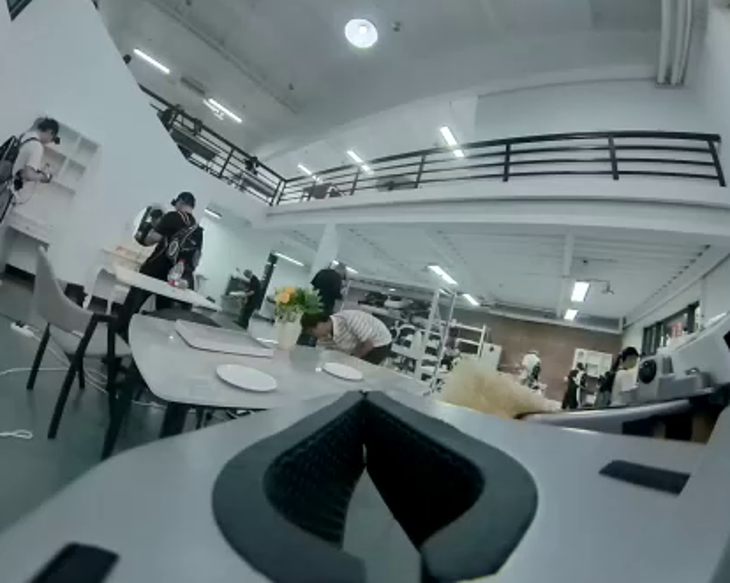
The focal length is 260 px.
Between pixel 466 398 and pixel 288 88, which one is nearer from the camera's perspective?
pixel 466 398

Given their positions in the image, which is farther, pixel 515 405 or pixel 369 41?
pixel 369 41

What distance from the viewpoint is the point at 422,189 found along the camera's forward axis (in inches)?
135.97

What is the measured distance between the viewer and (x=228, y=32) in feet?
11.09

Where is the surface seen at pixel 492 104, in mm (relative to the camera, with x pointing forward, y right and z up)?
(3345, 2027, 2877)

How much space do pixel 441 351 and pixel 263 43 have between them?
20.466ft

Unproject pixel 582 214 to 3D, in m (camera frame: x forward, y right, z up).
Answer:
(2.253, 2.271, 0.756)

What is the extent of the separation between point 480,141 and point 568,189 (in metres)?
1.41

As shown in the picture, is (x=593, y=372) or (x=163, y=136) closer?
(x=163, y=136)

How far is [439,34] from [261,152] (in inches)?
188.78

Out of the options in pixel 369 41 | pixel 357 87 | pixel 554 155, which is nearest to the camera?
pixel 554 155

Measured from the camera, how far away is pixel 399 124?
4285mm

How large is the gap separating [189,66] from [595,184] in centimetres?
739.7

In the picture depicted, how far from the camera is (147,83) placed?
345.0 cm

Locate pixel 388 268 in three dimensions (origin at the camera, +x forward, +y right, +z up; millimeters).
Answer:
(5461, 493, 470)

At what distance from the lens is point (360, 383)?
0.96 metres

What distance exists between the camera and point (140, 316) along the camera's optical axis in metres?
0.78

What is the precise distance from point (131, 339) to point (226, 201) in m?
5.59

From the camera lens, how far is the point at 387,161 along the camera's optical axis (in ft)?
13.50

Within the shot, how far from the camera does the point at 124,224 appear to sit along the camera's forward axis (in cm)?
257.7

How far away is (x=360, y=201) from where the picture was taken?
4088 millimetres

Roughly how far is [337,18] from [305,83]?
172.4 cm

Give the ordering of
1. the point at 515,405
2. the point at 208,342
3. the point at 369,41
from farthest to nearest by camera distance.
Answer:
the point at 369,41, the point at 208,342, the point at 515,405
